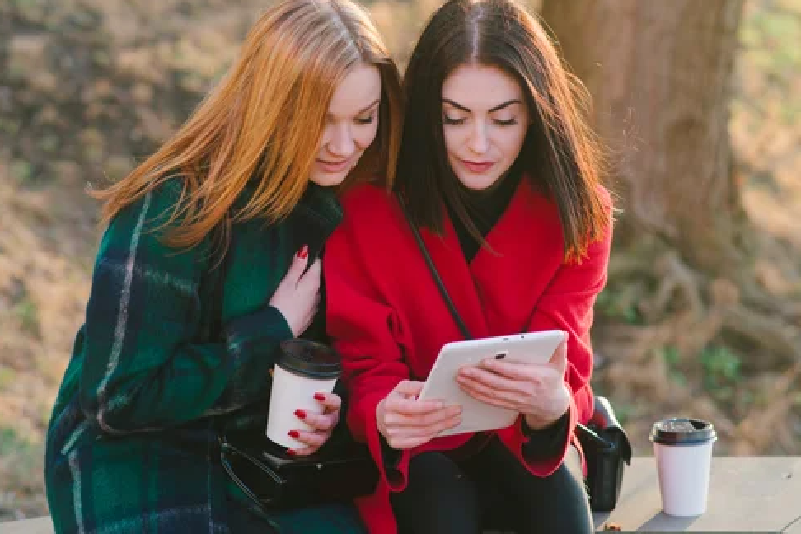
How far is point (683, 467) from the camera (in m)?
3.271
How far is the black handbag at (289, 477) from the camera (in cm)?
281.4
